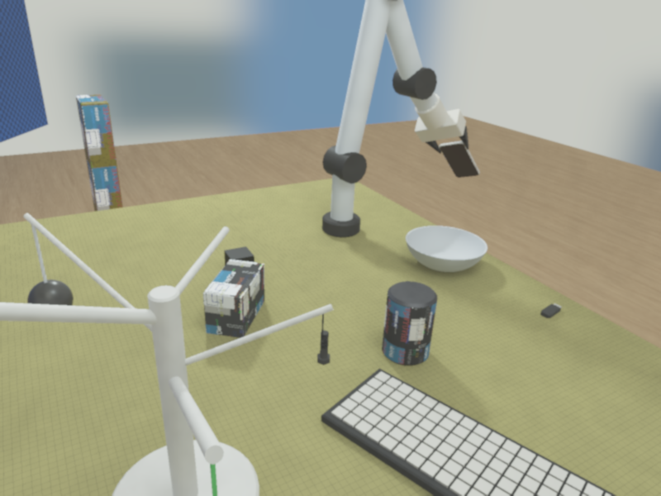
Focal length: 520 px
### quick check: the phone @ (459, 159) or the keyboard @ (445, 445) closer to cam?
the keyboard

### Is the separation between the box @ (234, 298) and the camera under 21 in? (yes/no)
no

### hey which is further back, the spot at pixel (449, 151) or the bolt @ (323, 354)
the spot at pixel (449, 151)

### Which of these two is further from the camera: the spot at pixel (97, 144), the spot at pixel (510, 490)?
the spot at pixel (97, 144)

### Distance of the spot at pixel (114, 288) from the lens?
37.8 in

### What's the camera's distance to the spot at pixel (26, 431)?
25.3 in

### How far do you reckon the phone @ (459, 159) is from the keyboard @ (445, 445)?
36.4 in

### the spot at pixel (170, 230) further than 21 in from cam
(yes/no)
yes

